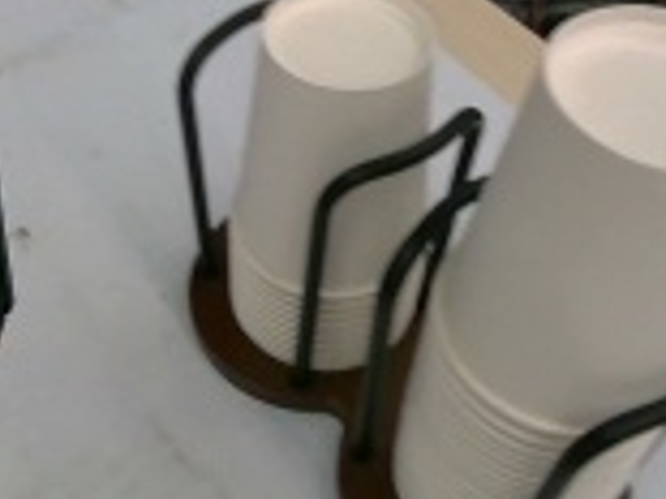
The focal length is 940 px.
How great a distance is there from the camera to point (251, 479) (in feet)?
1.161

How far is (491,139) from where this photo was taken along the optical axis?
47.5cm

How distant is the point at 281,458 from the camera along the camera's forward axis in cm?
36.0

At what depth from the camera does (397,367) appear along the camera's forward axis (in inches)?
14.39

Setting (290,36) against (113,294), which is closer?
(290,36)

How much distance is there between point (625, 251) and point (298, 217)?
13.0cm

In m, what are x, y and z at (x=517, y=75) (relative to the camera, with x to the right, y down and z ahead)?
(0.105, -0.100, 0.535)

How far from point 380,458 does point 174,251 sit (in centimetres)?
13.5

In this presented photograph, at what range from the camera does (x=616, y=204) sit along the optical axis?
194 millimetres

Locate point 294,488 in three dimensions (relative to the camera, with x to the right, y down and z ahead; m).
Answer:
(-0.015, 0.089, 0.353)

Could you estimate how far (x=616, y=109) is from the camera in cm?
19.6

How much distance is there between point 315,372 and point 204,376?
4.6 centimetres

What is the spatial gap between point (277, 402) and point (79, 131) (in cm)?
18.2

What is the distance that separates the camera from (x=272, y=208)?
314mm

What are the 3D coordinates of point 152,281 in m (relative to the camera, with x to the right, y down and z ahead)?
(-0.079, 0.014, 0.407)

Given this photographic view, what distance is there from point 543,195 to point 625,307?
0.032 m

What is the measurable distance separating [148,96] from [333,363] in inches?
7.53

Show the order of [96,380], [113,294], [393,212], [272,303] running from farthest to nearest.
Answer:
[113,294], [96,380], [272,303], [393,212]

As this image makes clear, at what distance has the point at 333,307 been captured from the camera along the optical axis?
339 millimetres

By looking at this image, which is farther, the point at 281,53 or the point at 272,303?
the point at 272,303

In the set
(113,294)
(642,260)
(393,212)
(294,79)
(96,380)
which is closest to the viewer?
(642,260)

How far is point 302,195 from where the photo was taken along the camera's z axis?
0.301 metres

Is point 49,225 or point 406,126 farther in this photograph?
point 49,225
